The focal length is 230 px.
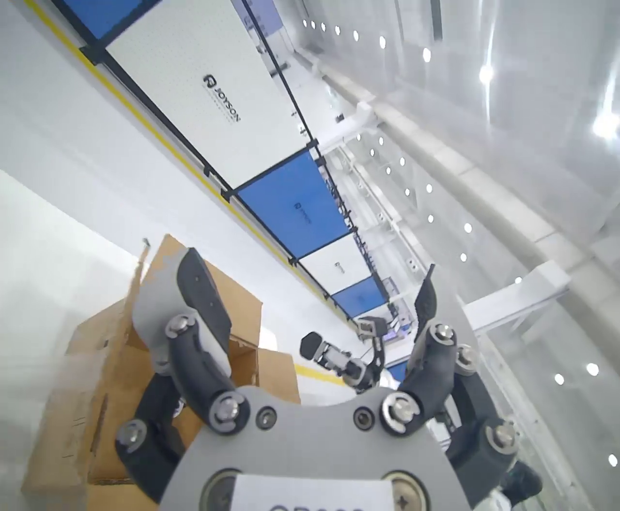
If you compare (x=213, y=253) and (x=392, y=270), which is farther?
(x=392, y=270)

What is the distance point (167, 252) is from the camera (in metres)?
0.417

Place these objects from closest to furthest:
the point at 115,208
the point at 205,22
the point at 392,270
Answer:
the point at 115,208 → the point at 205,22 → the point at 392,270

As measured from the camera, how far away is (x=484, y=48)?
113.67 inches

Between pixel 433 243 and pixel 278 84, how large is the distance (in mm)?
5129

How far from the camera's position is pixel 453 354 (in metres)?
0.075

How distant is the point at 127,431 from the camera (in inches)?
2.57

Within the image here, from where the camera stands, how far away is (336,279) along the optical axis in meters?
4.485

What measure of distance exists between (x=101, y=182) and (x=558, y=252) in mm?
5057

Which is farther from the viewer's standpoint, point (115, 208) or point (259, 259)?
point (259, 259)

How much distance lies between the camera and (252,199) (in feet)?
9.157

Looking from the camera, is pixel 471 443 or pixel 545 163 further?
pixel 545 163

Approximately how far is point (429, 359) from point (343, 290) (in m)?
4.644

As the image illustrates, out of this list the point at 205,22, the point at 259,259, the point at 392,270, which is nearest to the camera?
the point at 205,22

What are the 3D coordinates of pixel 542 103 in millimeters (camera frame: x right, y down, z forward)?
(2938, -1964, 2660)

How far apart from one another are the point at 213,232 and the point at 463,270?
5.499 metres

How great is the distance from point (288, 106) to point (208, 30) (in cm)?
82.1

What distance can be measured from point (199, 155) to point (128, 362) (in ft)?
7.745

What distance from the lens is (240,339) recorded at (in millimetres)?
518

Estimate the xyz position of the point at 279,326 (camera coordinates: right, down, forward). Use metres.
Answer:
(-0.367, 0.764, 2.467)

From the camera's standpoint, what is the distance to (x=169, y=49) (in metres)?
1.647

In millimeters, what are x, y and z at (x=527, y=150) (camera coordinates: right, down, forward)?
(3166, -1570, 3219)

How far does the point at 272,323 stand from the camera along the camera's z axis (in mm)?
2343
